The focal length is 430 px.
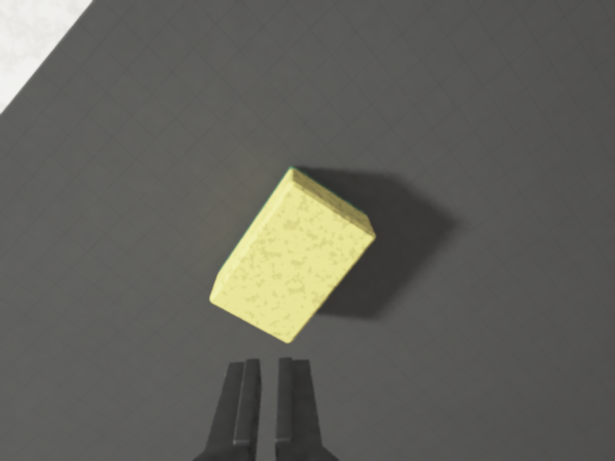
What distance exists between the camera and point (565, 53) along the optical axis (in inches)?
9.31

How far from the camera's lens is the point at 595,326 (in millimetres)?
308

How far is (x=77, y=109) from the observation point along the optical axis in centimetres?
24.2

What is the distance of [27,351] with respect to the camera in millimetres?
304

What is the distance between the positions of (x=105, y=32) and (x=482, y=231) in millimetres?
250

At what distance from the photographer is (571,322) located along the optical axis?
1.004 feet

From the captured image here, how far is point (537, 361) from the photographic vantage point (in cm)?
31.9

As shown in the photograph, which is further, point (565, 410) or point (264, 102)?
point (565, 410)

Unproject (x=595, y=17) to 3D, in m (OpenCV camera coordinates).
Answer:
(0.155, -0.114, 0.230)

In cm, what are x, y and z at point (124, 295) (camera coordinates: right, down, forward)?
(-12.4, 4.4, 28.9)

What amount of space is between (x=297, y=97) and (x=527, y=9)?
131mm

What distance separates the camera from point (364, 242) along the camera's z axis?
237 millimetres

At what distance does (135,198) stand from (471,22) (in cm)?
21.7

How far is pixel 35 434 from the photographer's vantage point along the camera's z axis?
33.5 cm

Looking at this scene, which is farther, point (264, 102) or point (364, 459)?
point (364, 459)

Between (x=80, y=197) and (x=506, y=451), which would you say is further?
(x=506, y=451)

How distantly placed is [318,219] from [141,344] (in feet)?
0.552
